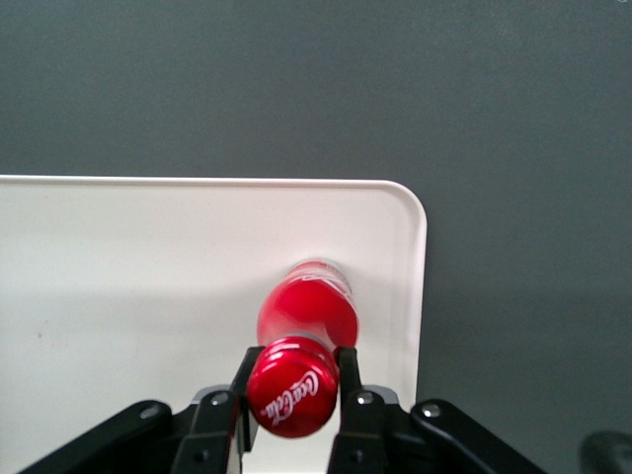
please estimate depth for the surface at (508, 249)
In centimetres, please. Digits only.
30.2
Need depth of the surface at (422, 34) from the camera. In centimetres, please. Digits only.
27.3
Report the depth difference of the surface at (192, 393) with respect to the surface at (122, 27). In centimetres, please. Digits only.
5.1
what depth is the surface at (551, 120) at
In centimetres, please. Digits only.
28.5
What's the distance to the surface at (197, 251) from the camera position in centimetres? Digits only.
30.0
please estimate depth for the surface at (580, 135)
In centimetres, please. Digits only.
28.7
